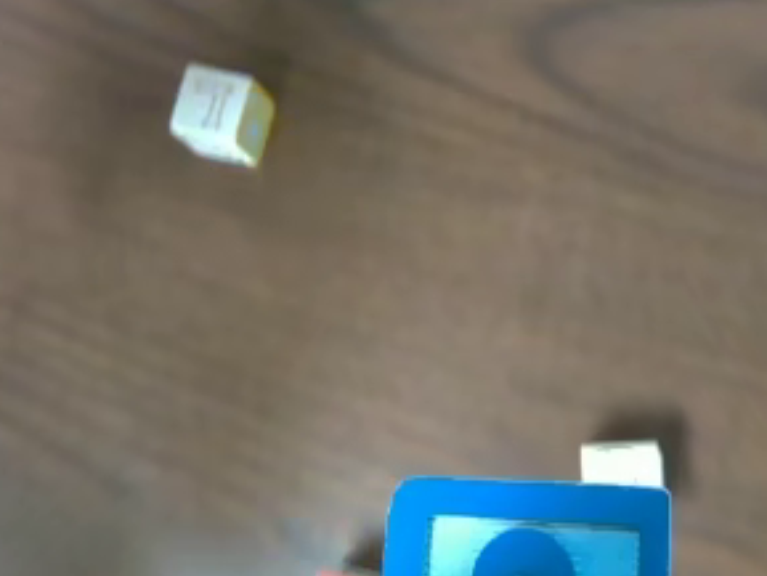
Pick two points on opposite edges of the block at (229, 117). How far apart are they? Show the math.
Physical span: about 4.0 cm
Endpoints: (175, 101), (269, 129)
Apparent span = sqrt((269 - 175)^2 + (129 - 101)^2) = 98 px
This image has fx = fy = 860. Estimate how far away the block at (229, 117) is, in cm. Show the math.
Distance from the camera = focal length * physical span / apparent span = 860 * 4.0 / 98 = 35.1 cm
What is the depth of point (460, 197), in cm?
38.4
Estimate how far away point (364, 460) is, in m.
0.38
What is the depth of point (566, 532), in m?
0.09
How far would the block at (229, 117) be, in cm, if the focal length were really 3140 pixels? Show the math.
Distance from the camera = focal length * physical span / apparent span = 3140 * 4.0 / 98 = 128.2 cm
